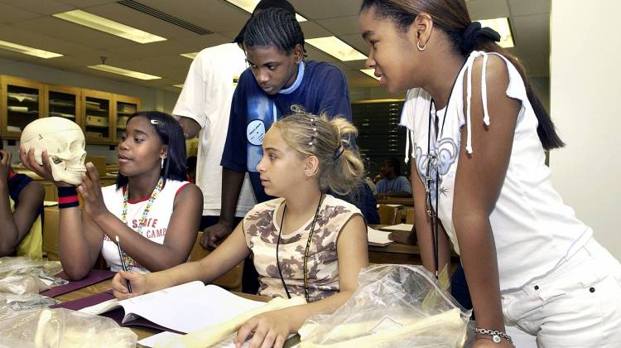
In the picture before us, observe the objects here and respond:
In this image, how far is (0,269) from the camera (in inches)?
51.9

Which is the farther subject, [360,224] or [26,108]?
[26,108]

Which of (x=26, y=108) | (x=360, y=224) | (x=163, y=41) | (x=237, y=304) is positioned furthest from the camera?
(x=26, y=108)

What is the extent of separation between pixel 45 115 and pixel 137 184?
636cm

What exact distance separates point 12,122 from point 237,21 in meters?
3.97

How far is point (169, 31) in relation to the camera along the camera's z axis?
5.32 metres

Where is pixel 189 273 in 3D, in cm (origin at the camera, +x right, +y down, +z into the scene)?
(-33, 27, 135)

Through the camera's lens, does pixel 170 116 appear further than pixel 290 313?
Yes

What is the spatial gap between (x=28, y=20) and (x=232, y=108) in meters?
4.30

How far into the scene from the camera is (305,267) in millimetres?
1341

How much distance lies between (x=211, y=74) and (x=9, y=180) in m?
0.92

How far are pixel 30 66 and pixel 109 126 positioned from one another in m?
1.50

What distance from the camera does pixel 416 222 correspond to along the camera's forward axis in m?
1.13

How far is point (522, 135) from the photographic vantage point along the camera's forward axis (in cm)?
87

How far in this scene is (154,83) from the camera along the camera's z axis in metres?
8.79

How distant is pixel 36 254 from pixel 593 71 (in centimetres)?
221

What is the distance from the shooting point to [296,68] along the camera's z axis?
5.19ft

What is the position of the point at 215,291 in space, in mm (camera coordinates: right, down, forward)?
(-219, 271, 1142)

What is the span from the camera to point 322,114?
1.52 metres

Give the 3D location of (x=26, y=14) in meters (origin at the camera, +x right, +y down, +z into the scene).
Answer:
(-2.76, -1.55, 4.80)

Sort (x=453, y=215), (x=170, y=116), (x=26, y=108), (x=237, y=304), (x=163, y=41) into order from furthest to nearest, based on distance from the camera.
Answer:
(x=26, y=108) → (x=163, y=41) → (x=170, y=116) → (x=237, y=304) → (x=453, y=215)

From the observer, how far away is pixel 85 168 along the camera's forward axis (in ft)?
4.61

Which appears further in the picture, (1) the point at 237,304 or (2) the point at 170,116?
(2) the point at 170,116
